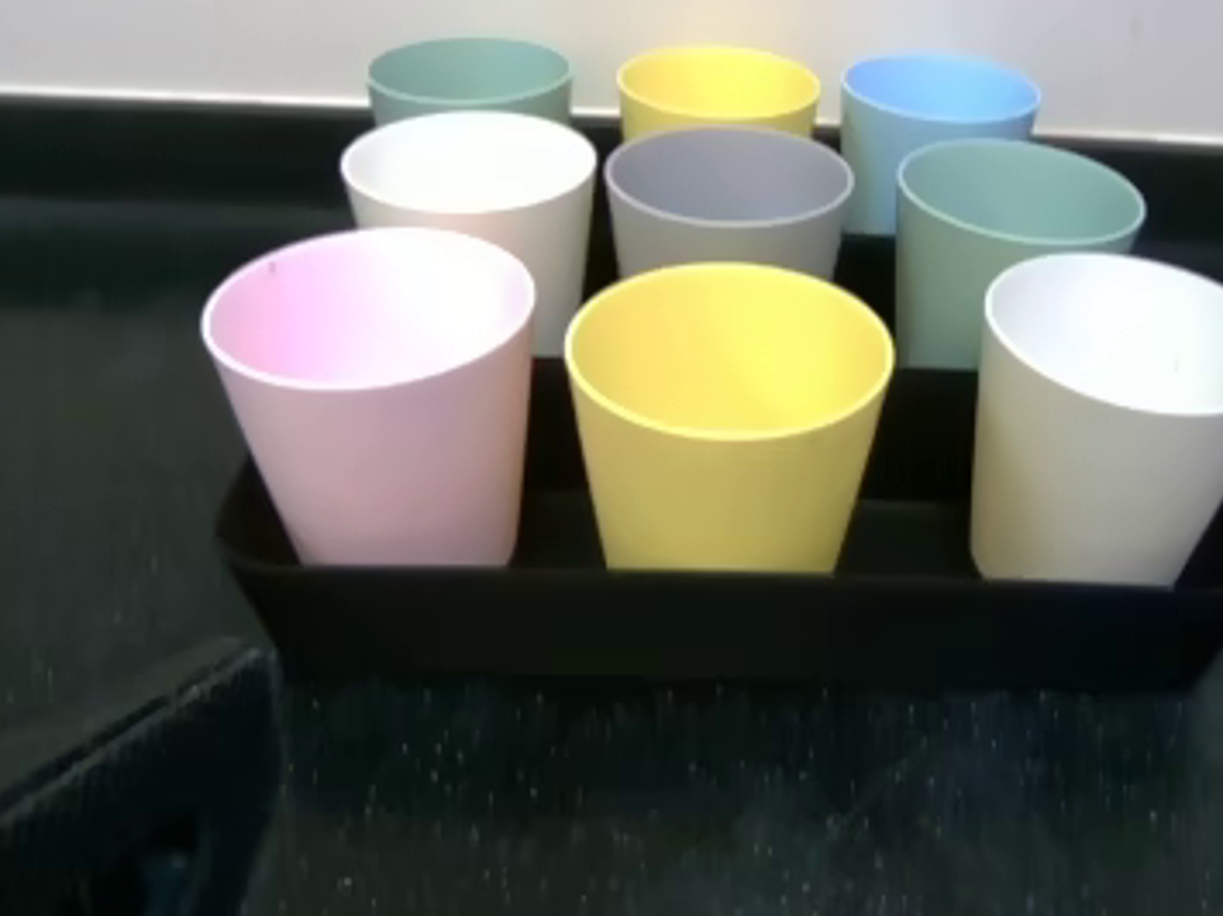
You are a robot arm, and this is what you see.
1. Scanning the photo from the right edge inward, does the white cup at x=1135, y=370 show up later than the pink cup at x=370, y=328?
no
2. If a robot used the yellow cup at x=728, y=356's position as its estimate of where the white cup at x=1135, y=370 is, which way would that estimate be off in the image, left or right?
left
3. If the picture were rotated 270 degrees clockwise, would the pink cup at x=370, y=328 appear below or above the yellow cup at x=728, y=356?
below
